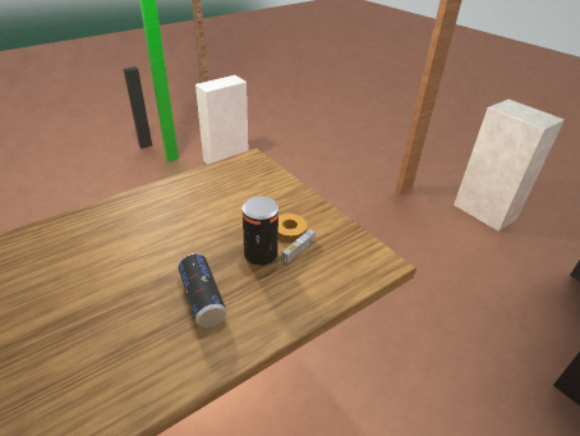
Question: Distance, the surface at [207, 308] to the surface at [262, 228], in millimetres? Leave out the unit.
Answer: 172

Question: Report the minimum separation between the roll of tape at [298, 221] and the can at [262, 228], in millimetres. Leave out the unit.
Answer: 25

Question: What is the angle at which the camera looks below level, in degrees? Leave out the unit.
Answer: 39

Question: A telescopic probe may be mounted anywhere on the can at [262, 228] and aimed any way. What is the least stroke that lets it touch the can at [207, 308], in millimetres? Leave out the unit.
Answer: 76

